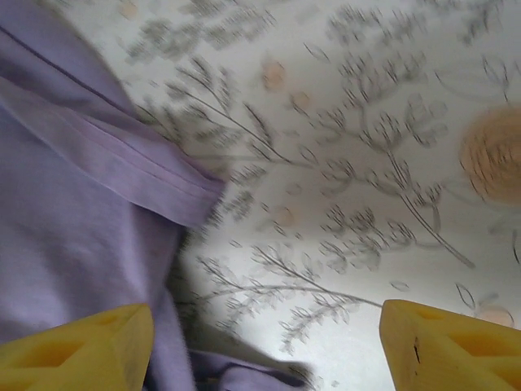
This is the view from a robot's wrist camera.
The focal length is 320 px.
Q1. Suppose the arm on whichever side of the frame is closer handles the purple cloth at x=100, y=195. Is that the left-side arm?
A1. yes

Q2. Which border of the image, right or left, is nearer to the purple cloth at x=100, y=195?
A2. left

